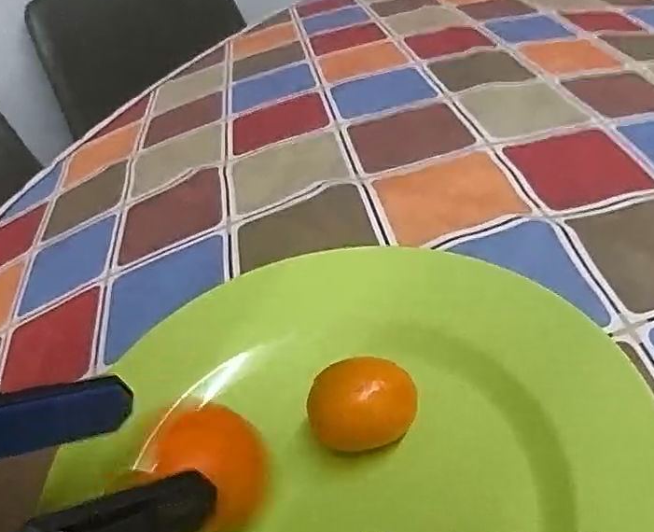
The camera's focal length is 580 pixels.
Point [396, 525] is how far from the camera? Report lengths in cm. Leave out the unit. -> 16.2
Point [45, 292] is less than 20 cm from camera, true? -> No.
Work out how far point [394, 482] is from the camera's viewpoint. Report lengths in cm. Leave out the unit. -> 17.4
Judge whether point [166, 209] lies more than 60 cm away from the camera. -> No.
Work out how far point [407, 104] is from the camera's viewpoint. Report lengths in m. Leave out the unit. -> 0.382
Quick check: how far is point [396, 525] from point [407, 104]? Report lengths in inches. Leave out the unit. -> 11.5
